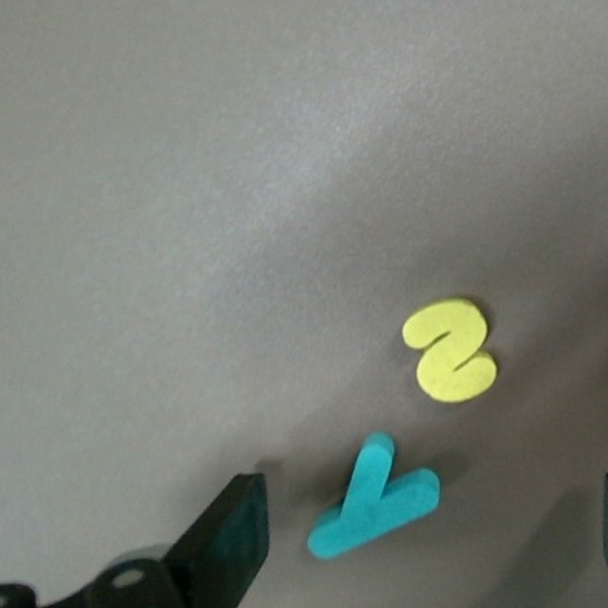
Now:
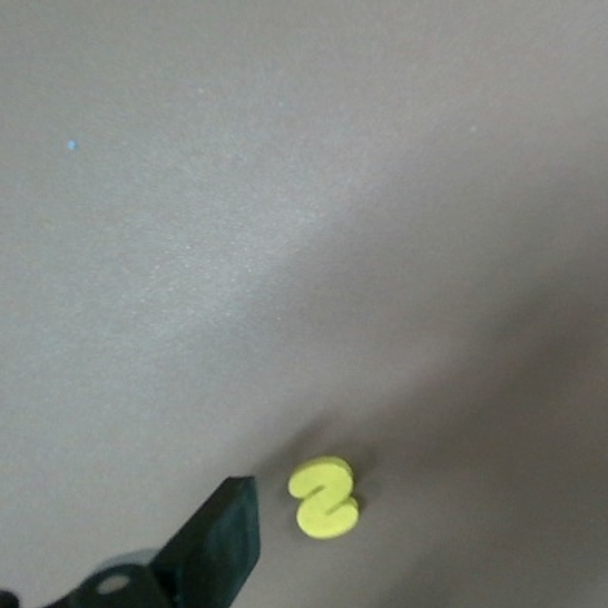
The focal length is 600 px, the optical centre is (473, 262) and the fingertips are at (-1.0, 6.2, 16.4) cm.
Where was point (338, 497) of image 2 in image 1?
[469, 348]
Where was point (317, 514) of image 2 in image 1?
[442, 370]
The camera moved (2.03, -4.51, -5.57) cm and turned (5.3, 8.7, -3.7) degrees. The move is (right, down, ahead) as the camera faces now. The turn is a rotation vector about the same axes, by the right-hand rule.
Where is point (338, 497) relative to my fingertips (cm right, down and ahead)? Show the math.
In image 1: (469, 348)
Lens distortion: small
Corrected for the turn = (469, 348) rotated by (-5.3, -8.7, 3.7) degrees = (369, 404)
Parallax in y = 404 - 497 = -93 px
Pixels from centre = 404 - 262 = 142 px
Depth = (focal length × move down - pixels from centre × move ahead) / parallax = (600 × (-4.51) - 142 × (-5.57)) / (-93) = (-2706 - (-790.94)) / (-93) = -1915.06 / (-93) = 20.6 cm
Right of the camera = (x - centre x) × depth / focal length = (338 - 473) × 20.6 / 600 = -4.6 cm
Down from the camera = (y - centre y) × depth / focal length = (497 - 262) × 20.6 / 600 = 8.1 cm
From the fingertips = (right, down, depth) - fingertips = (-4.6, 8.1, 20.6) - (-1.0, 6.2, 16.4) = (-3.6, 1.9, 4.2) cm
If I closed now, would that point be between the fingertips? no
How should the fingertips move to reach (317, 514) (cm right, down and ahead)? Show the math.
In image 1: (442, 370)
Lens distortion: small
Corrected for the turn = (442, 370) rotated by (-5.3, -8.7, 3.7) degrees = (338, 426)
Parallax in y = 426 - 514 = -88 px
Pixels from centre = 426 - 262 = 164 px
Depth = (focal length × move down - pixels from centre × move ahead) / parallax = (600 × (-4.51) - 164 × (-5.57)) / (-88) = (-2706 - (-913.48)) / (-88) = -1792.52 / (-88) = 20.4 cm
Right of the camera = (x - centre x) × depth / focal length = (317 - 473) × 20.4 / 600 = -5.3 cm
Down from the camera = (y - centre y) × depth / focal length = (514 - 262) × 20.4 / 600 = 8.6 cm
From the fingertips = (right, down, depth) - fingertips = (-5.3, 8.6, 20.4) - (-1.0, 6.2, 16.4) = (-4.3, 2.4, 4.0) cm
If I closed now, would that point be between the fingertips? no
